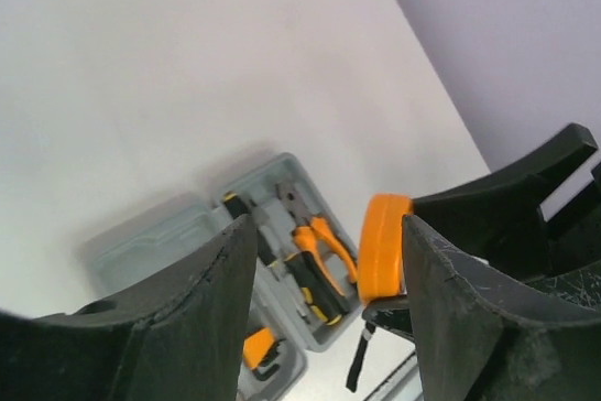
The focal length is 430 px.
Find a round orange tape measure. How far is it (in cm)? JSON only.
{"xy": [381, 236], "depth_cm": 20.7}
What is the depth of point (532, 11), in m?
0.732
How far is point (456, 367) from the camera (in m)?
0.085
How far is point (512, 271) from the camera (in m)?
0.243
